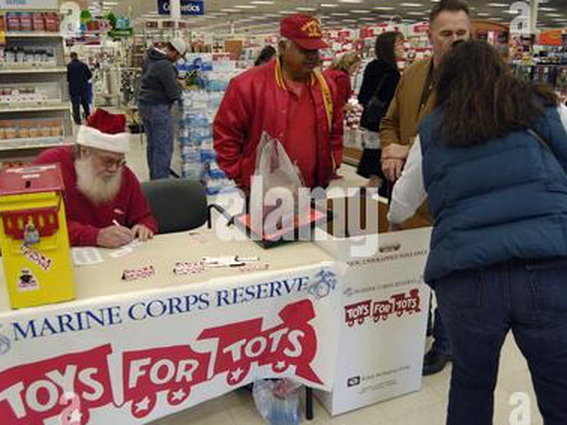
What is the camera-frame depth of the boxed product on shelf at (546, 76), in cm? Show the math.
Edge pixels: (534, 75), (557, 75)
Actual size across the line of sight ≈ 15.9 cm
Size in the image = 557 − 534 = 23 px
Focal length ≈ 540 px
Distance = focal length × actual size / size in the image = 540 × 15.9 / 23 = 373.3 cm
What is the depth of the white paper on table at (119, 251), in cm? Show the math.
Edge pixels: (109, 255), (133, 247)
Actual size across the line of sight ≈ 10.6 cm
Size in the image = √((133 − 109)² + (255 − 247)²) = 25 px
Distance = focal length × actual size / size in the image = 540 × 10.6 / 25 = 229.0 cm
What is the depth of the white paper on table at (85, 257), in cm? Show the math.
Edge pixels: (72, 257), (102, 255)
Actual size across the line of sight ≈ 12.1 cm
Size in the image = √((102 − 72)² + (257 − 255)²) = 30 px
Distance = focal length × actual size / size in the image = 540 × 12.1 / 30 = 217.8 cm
